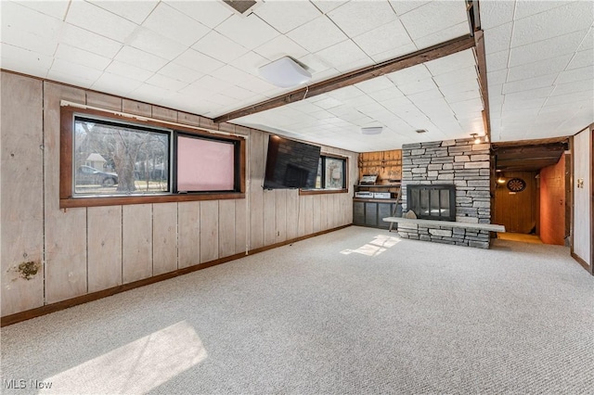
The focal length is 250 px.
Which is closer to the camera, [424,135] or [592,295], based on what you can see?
[592,295]

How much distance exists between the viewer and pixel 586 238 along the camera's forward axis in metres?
3.77

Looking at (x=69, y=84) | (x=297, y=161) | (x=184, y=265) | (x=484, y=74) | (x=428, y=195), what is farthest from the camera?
(x=428, y=195)

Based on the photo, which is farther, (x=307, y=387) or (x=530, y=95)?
(x=530, y=95)

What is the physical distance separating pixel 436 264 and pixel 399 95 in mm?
2695

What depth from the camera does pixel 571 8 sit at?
1.33 metres

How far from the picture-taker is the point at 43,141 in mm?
2406

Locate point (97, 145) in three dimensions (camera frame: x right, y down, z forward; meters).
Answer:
(-2.30, -0.61, 2.85)

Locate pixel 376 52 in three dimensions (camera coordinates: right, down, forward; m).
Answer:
(0.61, -1.12, 1.90)

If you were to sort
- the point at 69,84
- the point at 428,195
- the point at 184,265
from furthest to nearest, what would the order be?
1. the point at 428,195
2. the point at 184,265
3. the point at 69,84

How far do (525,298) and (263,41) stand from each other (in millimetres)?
3685

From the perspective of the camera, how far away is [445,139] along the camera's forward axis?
5273 mm

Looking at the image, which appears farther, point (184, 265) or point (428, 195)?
point (428, 195)

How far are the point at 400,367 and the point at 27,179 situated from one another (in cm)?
357

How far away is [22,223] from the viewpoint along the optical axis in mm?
2305

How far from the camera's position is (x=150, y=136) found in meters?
3.29

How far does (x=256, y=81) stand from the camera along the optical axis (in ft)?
8.06

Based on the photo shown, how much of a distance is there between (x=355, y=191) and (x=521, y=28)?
616cm

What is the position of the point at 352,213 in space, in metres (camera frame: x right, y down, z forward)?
(1.68, 0.49, 7.51)

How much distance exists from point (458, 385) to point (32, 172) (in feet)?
12.7

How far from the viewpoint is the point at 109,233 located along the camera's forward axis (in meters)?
2.83

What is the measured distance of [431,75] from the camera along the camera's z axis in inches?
87.9

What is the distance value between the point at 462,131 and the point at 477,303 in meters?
3.15
